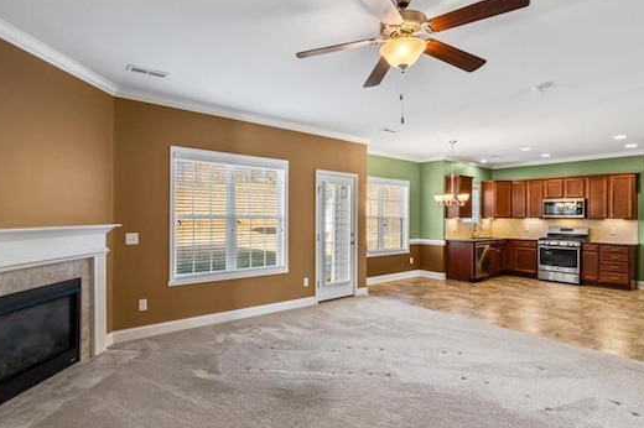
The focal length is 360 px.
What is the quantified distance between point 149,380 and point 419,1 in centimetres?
352

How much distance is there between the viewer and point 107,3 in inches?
89.9

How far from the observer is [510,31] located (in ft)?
9.12

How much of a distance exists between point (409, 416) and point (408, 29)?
102 inches

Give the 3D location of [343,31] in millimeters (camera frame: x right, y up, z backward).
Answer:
(153, 1373, -2722)

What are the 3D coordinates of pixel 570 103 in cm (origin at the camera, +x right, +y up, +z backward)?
(295, 133, -450)

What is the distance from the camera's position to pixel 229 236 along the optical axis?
467 centimetres

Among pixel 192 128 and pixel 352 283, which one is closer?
pixel 192 128

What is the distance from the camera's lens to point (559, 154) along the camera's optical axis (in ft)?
26.2

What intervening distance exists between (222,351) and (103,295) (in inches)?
52.8

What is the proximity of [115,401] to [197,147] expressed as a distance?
2.84 metres

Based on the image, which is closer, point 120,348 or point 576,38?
point 576,38

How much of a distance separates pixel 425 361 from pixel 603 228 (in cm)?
691

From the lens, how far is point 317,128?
220 inches

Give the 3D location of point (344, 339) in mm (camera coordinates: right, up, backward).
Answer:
(245, -1423, -4067)

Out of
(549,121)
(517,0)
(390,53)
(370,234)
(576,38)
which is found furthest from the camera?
(370,234)

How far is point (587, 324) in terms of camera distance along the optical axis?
4.90 metres

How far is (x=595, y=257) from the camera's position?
769 centimetres

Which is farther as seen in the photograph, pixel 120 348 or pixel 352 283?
pixel 352 283

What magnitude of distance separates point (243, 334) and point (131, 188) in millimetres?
2097

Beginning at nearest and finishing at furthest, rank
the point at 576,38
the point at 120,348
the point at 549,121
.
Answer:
the point at 576,38 → the point at 120,348 → the point at 549,121

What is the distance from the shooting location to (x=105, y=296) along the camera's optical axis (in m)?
3.61

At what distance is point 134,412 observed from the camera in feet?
8.06
